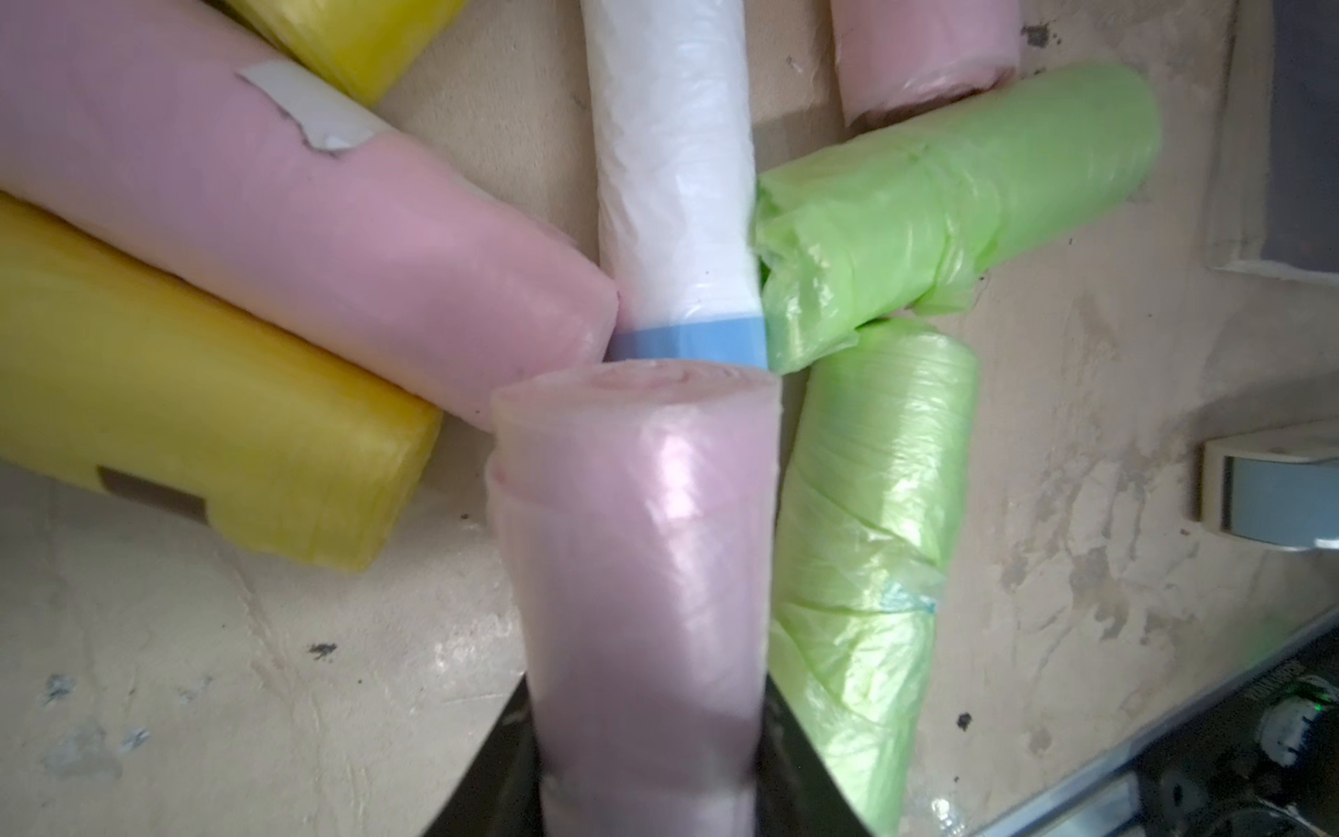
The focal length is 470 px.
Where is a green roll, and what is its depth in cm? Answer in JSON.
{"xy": [886, 219], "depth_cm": 11.8}
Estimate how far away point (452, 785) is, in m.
0.151
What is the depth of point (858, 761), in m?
0.137
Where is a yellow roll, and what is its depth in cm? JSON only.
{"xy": [164, 402], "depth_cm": 9.0}
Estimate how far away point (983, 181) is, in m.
0.123
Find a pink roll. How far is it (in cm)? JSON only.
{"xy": [253, 184], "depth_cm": 8.7}
